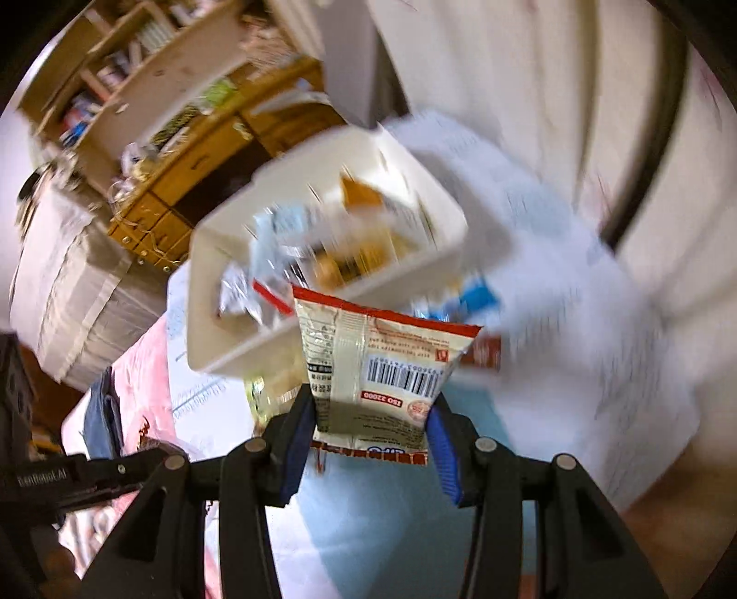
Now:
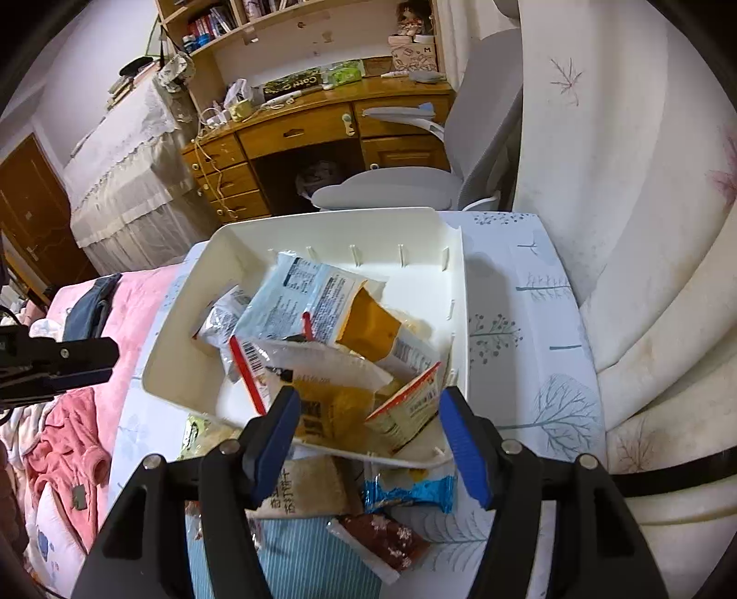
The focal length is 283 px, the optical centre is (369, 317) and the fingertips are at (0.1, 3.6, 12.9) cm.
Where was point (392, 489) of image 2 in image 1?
[445, 303]
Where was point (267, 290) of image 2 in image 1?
[263, 242]
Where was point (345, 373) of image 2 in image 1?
[362, 222]
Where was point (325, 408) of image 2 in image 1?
[358, 258]
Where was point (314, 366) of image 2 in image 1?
[338, 228]
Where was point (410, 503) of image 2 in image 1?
[467, 310]
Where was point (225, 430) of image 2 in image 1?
[285, 360]
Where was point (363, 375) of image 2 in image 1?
[376, 218]
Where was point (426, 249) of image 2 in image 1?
[364, 159]
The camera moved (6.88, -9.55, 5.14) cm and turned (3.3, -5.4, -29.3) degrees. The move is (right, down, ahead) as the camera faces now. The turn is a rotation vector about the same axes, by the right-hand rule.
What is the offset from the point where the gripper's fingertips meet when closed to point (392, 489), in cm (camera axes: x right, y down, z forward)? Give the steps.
Same point in image 1: (445, 303)
Lens distortion: too large to triangulate
Estimated depth ≈ 20.5 cm
Right of the camera ≈ 1.9 cm
Down from the camera ≈ 14.4 cm
From the fingertips = (right, down, depth) − fingertips = (1.9, 14.4, 20.5) − (0.1, 3.6, 12.9) = (1.8, 10.8, 7.6) cm
Would closing now pinch that exact spot? no
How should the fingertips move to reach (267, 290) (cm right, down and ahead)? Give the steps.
Same point in image 1: (263, 242)
Lens distortion: small
Without the rotation = (263, 242) rotated by (-3.3, 5.4, 29.3) degrees = (337, 226)
Parallax in x = 337 − 267 = 70 px
Pixels from centre = 337 − 369 = -32 px
Depth = (focal length × move right − pixels from centre × move ahead) / parallax = (283 × 6.88 − (-32) × 5.14) / 70 = (1947.04 − (-164.48)) / 70 = 2111.52 / 70 = 30.2 cm
Right of the camera ≈ -11.4 cm
Down from the camera ≈ -3.0 cm
From the fingertips = (right, down, depth) − fingertips = (-11.4, -3.0, 30.2) − (0.1, 3.6, 12.9) = (-11.5, -6.6, 17.3) cm
Would closing now pinch that exact spot? no
